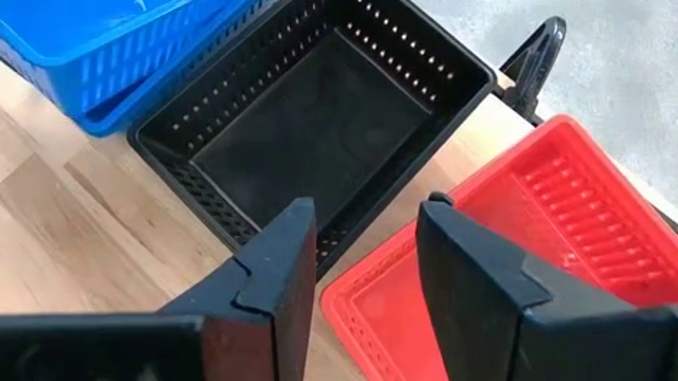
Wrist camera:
<question>How far are the fingers' ends from the black basket @ (326, 104)?
A. 13.9 centimeters
B. 21.5 centimeters</question>
<answer>B</answer>
<question>I want to know the distance between the gripper fingertips and the red basket @ (550, 194).
A. 21.4 centimeters
B. 80.1 centimeters
C. 155.0 centimeters
D. 41.4 centimeters</question>
<answer>A</answer>
